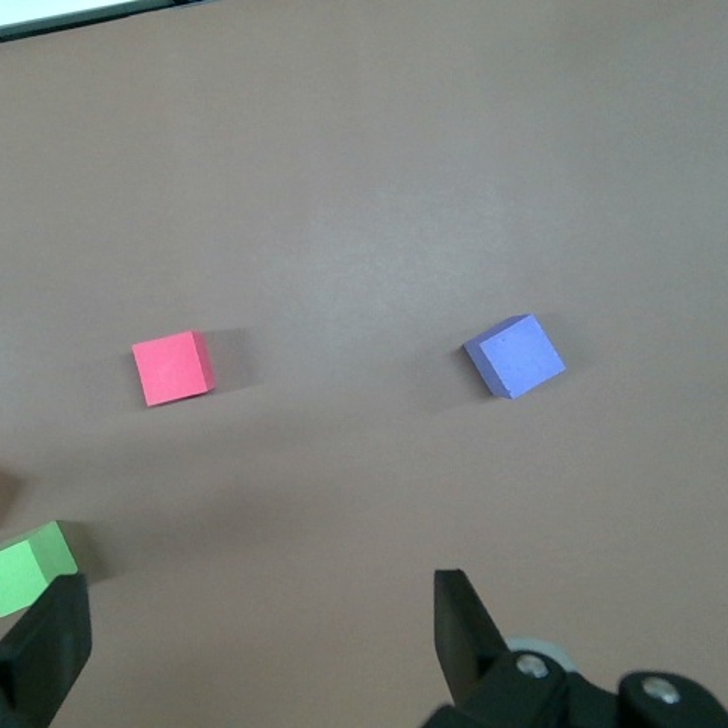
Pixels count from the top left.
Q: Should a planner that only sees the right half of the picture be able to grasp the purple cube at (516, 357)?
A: yes
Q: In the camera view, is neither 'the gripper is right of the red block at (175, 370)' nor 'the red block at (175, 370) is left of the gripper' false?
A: yes
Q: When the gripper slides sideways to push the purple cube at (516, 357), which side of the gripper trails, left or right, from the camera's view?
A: left
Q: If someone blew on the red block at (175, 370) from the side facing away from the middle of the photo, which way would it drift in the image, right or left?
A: right
